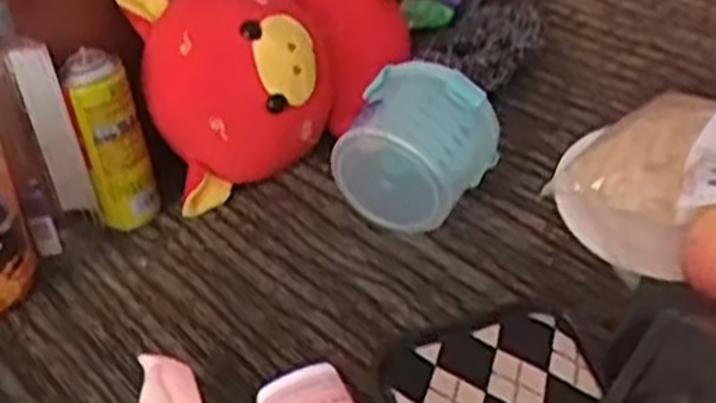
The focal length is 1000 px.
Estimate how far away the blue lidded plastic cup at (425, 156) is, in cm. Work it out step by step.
Opposite edges: (468, 78), (359, 214)
True size ≈ 12.5 cm
Size in pixels = √((468 - 359)² + (214 - 78)²) = 174 px
Depth = focal length × true size / size in pixels = 1000 × 12.5 / 174 = 71.8 cm
